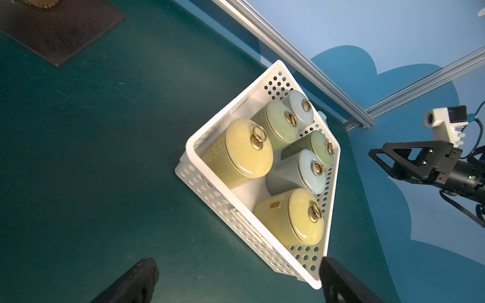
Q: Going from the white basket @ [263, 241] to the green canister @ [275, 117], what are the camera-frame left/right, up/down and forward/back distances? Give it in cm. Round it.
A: 3 cm to the right, then 16 cm up, then 6 cm forward
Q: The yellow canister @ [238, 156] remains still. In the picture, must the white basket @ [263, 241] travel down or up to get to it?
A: up
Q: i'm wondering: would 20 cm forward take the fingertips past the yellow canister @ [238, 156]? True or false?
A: true
